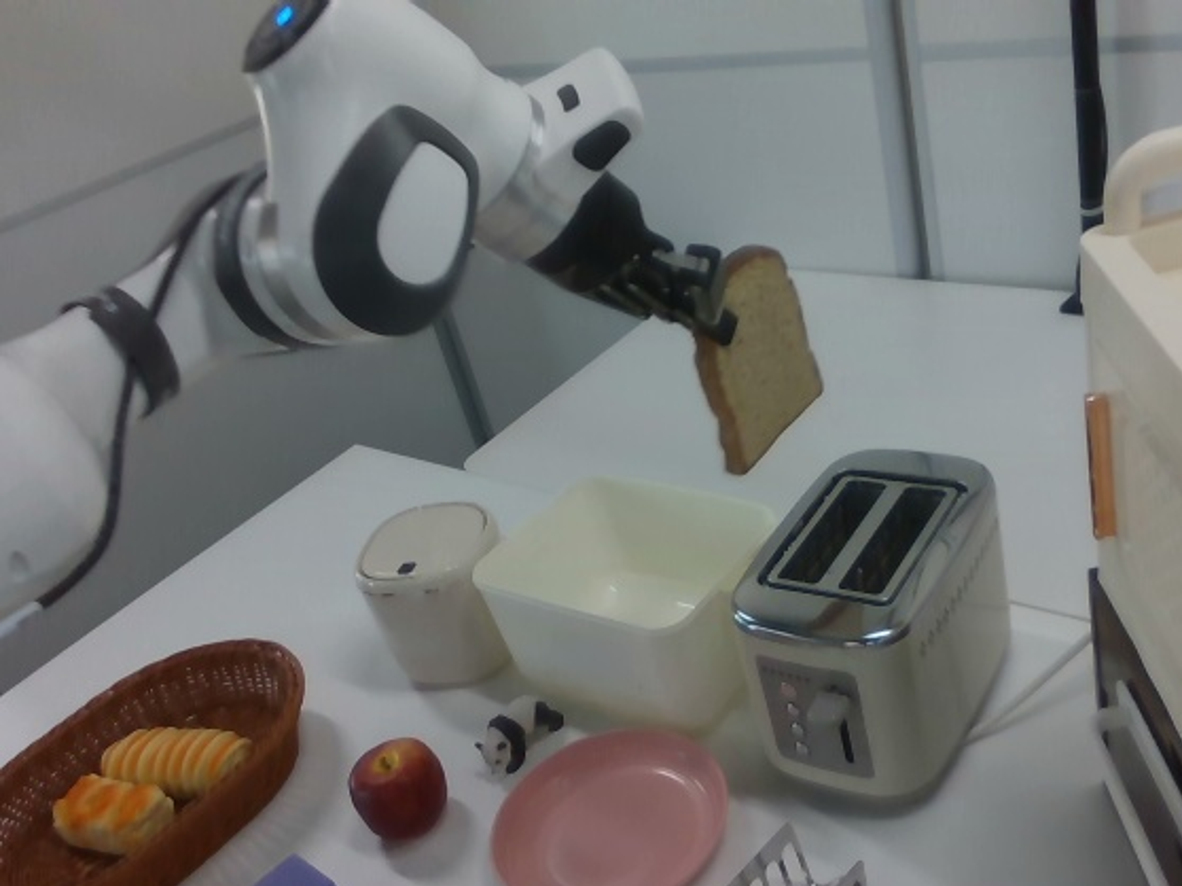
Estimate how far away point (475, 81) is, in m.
0.676
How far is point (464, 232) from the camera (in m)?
0.658
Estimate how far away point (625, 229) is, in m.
0.769
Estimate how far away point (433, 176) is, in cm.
64.0
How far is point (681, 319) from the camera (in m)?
0.872
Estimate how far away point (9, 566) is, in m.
0.499
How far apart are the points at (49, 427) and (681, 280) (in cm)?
42.2
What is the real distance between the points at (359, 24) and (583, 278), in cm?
20.5
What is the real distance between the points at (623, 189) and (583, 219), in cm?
4.5
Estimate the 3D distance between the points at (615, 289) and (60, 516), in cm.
40.3
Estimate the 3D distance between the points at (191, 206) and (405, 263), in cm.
16.1
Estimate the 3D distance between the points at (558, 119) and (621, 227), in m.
0.079
